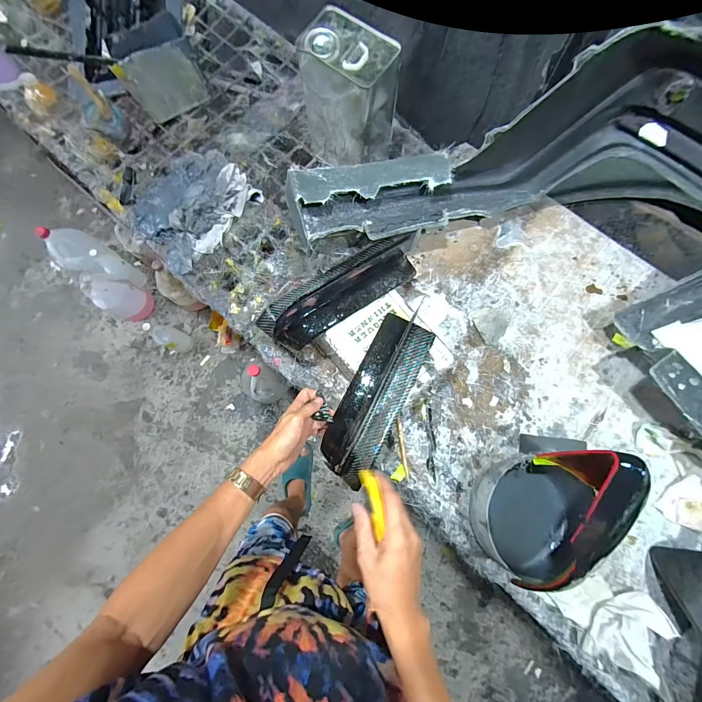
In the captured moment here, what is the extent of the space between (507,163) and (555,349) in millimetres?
373

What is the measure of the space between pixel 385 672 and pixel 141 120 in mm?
1120

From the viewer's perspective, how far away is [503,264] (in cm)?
69.9

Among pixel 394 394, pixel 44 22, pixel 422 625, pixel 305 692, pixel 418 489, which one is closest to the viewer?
pixel 305 692

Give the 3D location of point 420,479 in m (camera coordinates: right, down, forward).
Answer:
(0.127, 0.233, 0.610)

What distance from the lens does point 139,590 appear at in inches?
14.06

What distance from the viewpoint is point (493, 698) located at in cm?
108.2

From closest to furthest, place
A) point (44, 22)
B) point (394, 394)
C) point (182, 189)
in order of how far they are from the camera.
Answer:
1. point (394, 394)
2. point (182, 189)
3. point (44, 22)

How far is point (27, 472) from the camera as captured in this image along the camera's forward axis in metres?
1.343

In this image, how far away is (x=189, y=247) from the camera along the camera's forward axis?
713 mm

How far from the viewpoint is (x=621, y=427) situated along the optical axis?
604 millimetres

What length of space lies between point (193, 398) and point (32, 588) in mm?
857

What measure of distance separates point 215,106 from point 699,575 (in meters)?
1.296

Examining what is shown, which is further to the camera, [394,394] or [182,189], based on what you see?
[182,189]

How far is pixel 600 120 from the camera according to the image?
569 mm

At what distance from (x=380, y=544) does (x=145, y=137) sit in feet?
3.248

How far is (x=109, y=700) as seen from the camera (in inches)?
10.56

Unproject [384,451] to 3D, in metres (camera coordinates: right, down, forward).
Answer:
(0.065, 0.188, 0.635)

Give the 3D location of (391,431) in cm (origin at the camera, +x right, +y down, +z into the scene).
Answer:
(7.8, 15.0, 62.7)

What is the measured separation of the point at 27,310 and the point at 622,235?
241.7cm

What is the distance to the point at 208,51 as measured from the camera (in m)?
0.863

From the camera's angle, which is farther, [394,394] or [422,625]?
[394,394]
